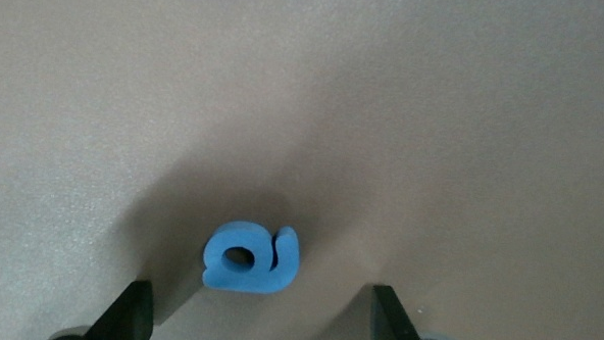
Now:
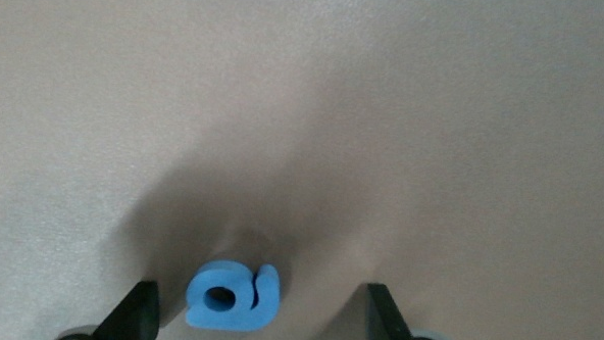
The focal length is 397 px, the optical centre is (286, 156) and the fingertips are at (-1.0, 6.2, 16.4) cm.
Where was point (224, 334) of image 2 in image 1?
[241, 297]
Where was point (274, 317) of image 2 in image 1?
[292, 281]
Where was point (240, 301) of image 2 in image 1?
[259, 262]
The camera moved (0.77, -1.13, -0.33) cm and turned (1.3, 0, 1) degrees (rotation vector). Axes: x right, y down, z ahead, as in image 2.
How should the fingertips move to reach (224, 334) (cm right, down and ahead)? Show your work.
Same point in image 1: (241, 297)
Lens distortion: small
Without the rotation = (241, 297) rotated by (-1.3, 0, -1) degrees = (243, 308)
Shift in y = 308 - 334 = -26 px
Pixels from centre = 308 - 156 = 152 px
Depth = (focal length * move down - pixels from centre * move ahead) / shift = (397 * (-1.13) - 152 * (-0.33)) / (-26) = (-448.61 - (-50.16)) / (-26) = -398.45 / (-26) = 15.3 cm
Right of the camera = (x - centre x) * depth / focal length = (224 - 286) * 15.3 / 397 = -2.4 cm
Down from the camera = (y - centre y) * depth / focal length = (334 - 156) * 15.3 / 397 = 6.9 cm
From the fingertips = (right, down, depth) - fingertips = (-2.4, 6.9, 15.3) - (-1.0, 6.2, 16.4) = (-1.4, 0.7, -1.1) cm
Between the fingers? yes
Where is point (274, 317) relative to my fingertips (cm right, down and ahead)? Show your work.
Same point in image 1: (292, 281)
Lens distortion: small
Without the rotation = (292, 281) rotated by (-1.3, 0, -1) degrees = (294, 291)
Shift in y = 291 - 317 = -26 px
Pixels from centre = 291 - 156 = 135 px
Depth = (focal length * move down - pixels from centre * move ahead) / shift = (397 * (-1.13) - 135 * (-0.33)) / (-26) = (-448.61 - (-44.55)) / (-26) = -404.06 / (-26) = 15.5 cm
Right of the camera = (x - centre x) * depth / focal length = (274 - 286) * 15.5 / 397 = -0.5 cm
Down from the camera = (y - centre y) * depth / focal length = (317 - 156) * 15.5 / 397 = 6.3 cm
From the fingertips = (right, down, depth) - fingertips = (-0.5, 6.3, 15.5) - (-1.0, 6.2, 16.4) = (0.5, 0.1, -0.9) cm
Between the fingers? yes
